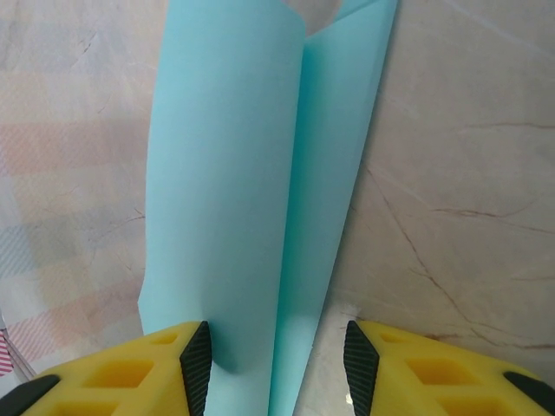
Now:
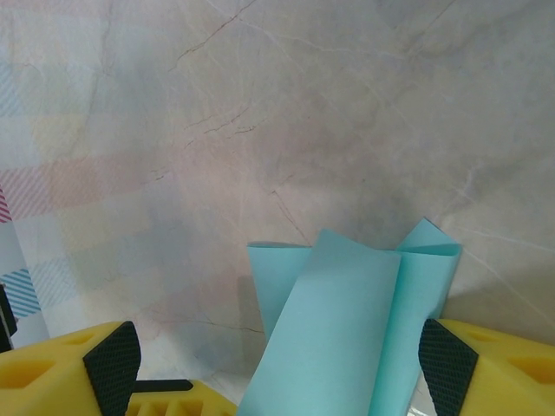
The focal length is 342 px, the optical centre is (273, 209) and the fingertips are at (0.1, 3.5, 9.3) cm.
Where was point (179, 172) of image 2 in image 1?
[105, 30]
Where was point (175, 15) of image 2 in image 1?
out of view
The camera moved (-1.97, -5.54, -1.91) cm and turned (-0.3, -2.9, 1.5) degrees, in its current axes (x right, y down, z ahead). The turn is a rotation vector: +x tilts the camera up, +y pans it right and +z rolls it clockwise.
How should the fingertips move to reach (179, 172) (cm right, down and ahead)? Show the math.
In image 1: (105, 30)
Lens distortion: small
Without the rotation = (105, 30) rotated by (0.3, 2.9, -1.5) degrees = (121, 36)
Shift in y = 36 - 172 = -136 px
Pixels from centre = 36 - 209 = -173 px
Depth = (focal length · move down - pixels from centre · move ahead) / shift = (342 · (-5.54) - (-173) · (-1.91)) / (-136) = (-1894.68 - 330.43) / (-136) = -2225.11 / (-136) = 16.4 cm
Right of the camera = (x - centre x) · depth / focal length = (179 - 273) · 16.4 / 342 = -4.5 cm
Down from the camera = (y - centre y) · depth / focal length = (172 - 209) · 16.4 / 342 = -1.8 cm
Offset = (right, down, depth) - fingertips = (-4.5, -1.8, 16.4) - (0.1, 3.5, 9.3) = (-4.6, -5.3, 7.1) cm
Between the fingers? no
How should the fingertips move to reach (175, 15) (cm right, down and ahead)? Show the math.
In image 1: out of view, so can't triangulate
Depth by eye ≈ 13.3 cm
Right of the camera = (x - centre x) · depth / focal length = (175 - 273) · 13.3 / 342 = -3.8 cm
Down from the camera = (y - centre y) · depth / focal length = (15 - 209) · 13.3 / 342 = -7.5 cm
Offset = (right, down, depth) - fingertips = (-3.8, -7.5, 13.3) - (0.1, 3.5, 9.3) = (-3.9, -11.0, 4.0) cm
Between the fingers? no
